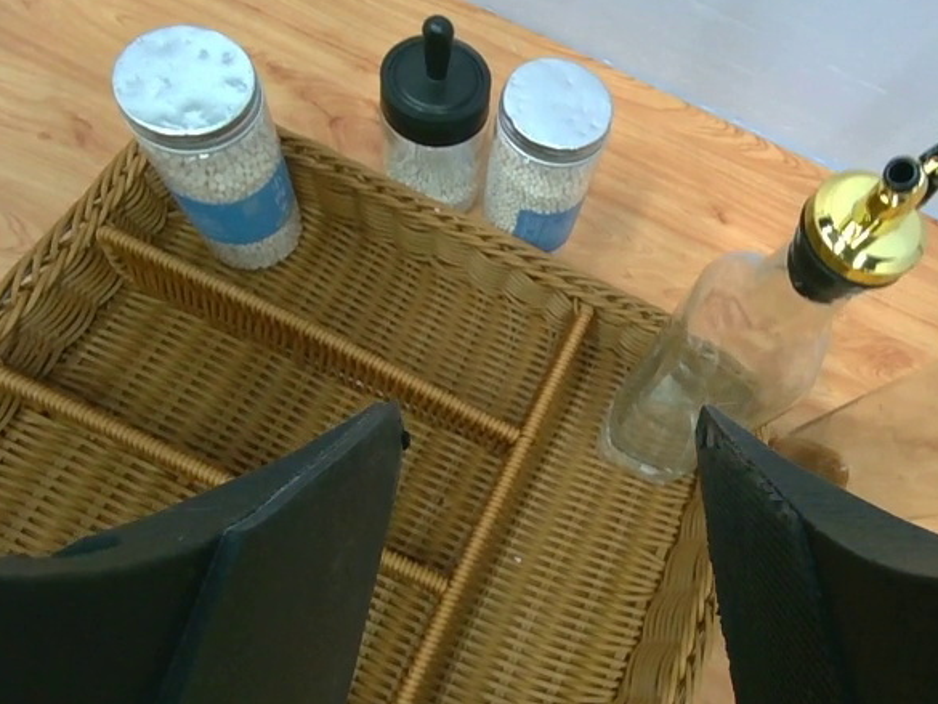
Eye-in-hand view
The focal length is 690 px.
(1) Am I, at my fingertips, closer than 40 cm to the black cap seen at [436, 72]?
Solution: Yes.
(2) The wicker basket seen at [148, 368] - right of the hand or not?
Solution: No.
